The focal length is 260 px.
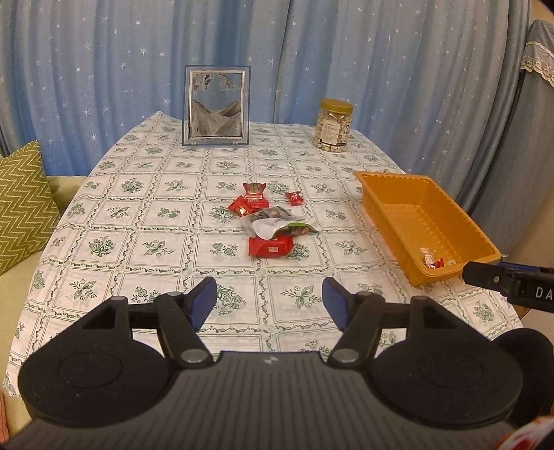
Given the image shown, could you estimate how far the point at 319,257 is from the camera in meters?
0.381

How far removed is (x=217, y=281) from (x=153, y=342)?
0.119 meters

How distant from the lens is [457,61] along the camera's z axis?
2.578 ft

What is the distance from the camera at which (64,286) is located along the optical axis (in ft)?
0.892

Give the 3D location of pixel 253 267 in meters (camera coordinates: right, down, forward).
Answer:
(-0.023, 0.067, 0.353)

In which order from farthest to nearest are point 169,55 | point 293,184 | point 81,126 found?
1. point 81,126
2. point 169,55
3. point 293,184

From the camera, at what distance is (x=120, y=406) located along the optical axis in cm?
3.7

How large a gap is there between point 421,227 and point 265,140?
0.475 m

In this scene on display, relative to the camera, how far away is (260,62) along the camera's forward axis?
2.417 ft

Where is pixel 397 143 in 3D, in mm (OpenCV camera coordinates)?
(576, -343, 1040)

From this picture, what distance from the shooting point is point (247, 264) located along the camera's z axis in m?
0.357

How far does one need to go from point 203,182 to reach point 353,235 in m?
0.303

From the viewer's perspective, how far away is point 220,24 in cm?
68.1

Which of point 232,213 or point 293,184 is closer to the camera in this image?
point 232,213

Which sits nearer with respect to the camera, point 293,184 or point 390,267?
point 390,267

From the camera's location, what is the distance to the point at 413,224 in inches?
18.63

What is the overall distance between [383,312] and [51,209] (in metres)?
1.038

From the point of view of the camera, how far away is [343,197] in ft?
1.706

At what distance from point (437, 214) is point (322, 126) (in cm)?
38.9

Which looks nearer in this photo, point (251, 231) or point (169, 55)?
point (251, 231)

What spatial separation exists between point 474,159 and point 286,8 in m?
1.215

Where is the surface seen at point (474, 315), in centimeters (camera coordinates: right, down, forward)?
(32.6, 15.3, 29.6)

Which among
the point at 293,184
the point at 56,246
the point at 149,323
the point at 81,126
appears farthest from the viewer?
the point at 81,126
